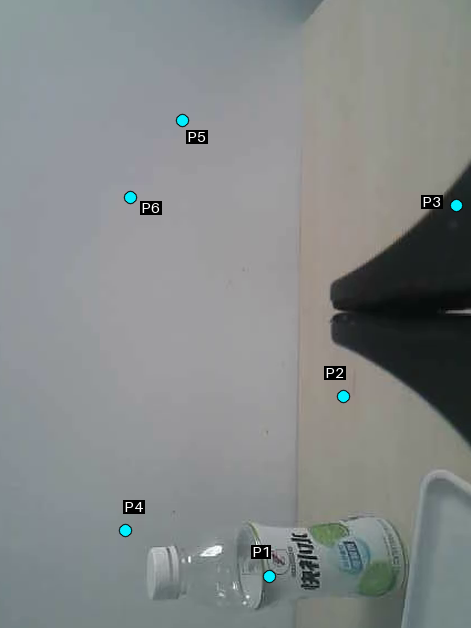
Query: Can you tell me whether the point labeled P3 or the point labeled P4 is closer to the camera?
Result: the point labeled P3
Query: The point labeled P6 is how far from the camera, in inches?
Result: 26.0 inches
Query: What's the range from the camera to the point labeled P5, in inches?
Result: 27.2 inches
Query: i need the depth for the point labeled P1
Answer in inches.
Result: 17.9 inches
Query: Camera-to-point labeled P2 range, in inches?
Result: 24.8 inches
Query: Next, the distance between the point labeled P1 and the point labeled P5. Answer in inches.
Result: 20.7 inches
